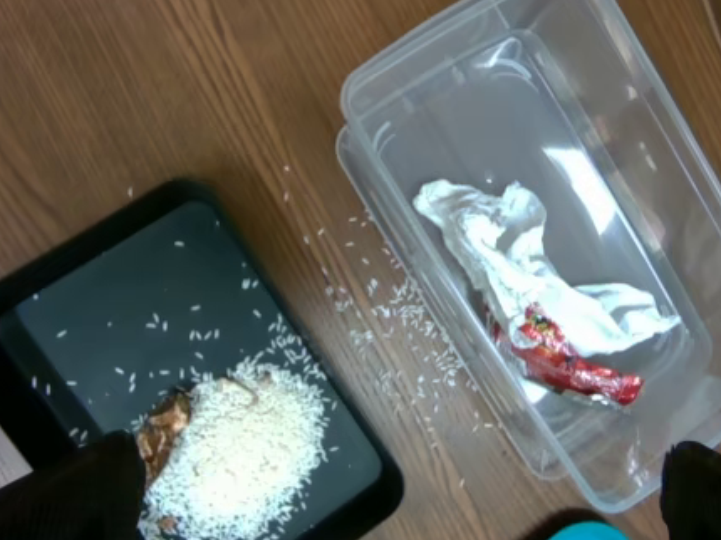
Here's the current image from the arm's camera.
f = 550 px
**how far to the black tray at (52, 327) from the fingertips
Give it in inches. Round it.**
14 inches

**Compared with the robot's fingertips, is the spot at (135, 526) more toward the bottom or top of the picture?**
bottom

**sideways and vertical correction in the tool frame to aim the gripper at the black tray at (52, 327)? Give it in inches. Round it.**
left 10 inches, down 5 inches

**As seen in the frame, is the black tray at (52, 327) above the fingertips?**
yes

